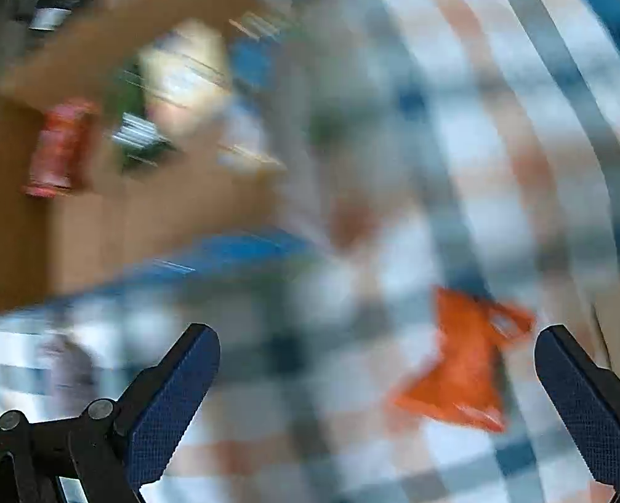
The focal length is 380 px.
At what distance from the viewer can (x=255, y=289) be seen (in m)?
0.273

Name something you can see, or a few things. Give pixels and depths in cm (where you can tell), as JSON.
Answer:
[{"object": "orange packet", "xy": [459, 372], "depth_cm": 21.9}, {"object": "box", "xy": [10, 194]}]

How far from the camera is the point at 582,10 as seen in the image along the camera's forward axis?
215 millimetres

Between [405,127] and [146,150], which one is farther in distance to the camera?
[146,150]

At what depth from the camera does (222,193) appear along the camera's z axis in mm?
286

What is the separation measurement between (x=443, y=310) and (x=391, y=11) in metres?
0.244

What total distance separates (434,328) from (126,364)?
0.250 m

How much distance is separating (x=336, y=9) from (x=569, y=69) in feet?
0.681

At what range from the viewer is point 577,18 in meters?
0.219

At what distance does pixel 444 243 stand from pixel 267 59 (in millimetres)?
197

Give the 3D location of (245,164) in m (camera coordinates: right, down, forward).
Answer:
(-0.050, -0.066, 0.285)

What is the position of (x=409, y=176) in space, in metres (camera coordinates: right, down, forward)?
(0.070, -0.053, 0.259)

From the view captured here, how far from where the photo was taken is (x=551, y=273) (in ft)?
0.750

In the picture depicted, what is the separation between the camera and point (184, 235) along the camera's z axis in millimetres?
289

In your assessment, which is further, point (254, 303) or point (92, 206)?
point (92, 206)

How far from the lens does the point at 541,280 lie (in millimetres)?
230

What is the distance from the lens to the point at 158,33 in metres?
0.310
